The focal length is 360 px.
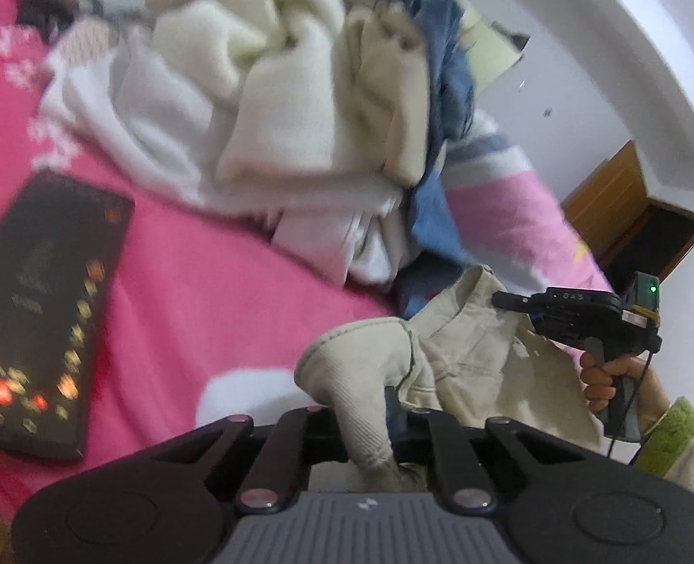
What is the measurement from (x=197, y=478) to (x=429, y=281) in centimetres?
39.2

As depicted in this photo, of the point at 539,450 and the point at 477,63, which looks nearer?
the point at 539,450

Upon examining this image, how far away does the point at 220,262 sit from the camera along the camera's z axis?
25.3 centimetres

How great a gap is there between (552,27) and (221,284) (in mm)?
3108

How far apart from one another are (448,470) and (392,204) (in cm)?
32.3

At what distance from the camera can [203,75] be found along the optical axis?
238 mm

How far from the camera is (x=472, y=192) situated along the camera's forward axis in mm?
562

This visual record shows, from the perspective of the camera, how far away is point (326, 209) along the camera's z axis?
0.338 m

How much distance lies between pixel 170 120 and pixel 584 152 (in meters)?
3.131

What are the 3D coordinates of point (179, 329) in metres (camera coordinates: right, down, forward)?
(-0.092, 0.025, 0.180)

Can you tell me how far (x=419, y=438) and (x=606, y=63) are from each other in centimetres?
334.6

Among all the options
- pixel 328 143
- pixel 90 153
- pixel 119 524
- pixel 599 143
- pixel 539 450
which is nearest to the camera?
pixel 119 524

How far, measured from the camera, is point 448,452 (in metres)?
0.076

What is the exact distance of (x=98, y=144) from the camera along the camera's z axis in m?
0.215

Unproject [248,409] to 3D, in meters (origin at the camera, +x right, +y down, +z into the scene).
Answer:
(-0.051, 0.064, 0.171)

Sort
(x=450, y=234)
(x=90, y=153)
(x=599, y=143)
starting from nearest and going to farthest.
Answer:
1. (x=90, y=153)
2. (x=450, y=234)
3. (x=599, y=143)

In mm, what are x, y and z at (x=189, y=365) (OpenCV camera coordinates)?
(-82, 42, 169)

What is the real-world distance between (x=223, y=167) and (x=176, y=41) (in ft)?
0.402

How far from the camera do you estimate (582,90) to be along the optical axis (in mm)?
2117

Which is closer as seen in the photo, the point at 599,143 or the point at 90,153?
the point at 90,153

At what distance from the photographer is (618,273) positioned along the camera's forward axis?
2416 mm

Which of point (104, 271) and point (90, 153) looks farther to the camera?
point (90, 153)

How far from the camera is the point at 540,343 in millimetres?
353
